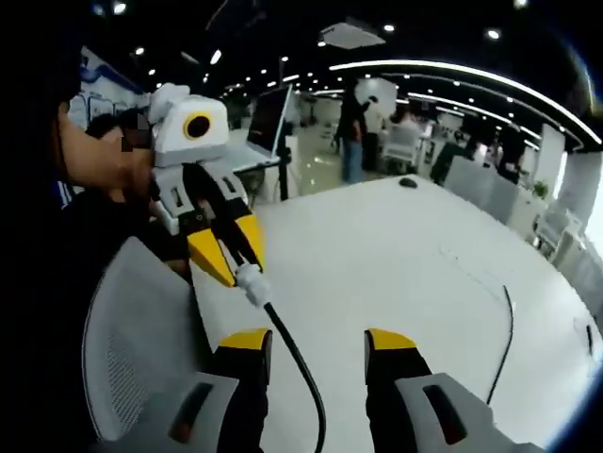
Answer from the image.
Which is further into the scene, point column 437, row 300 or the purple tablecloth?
purple tablecloth not visible
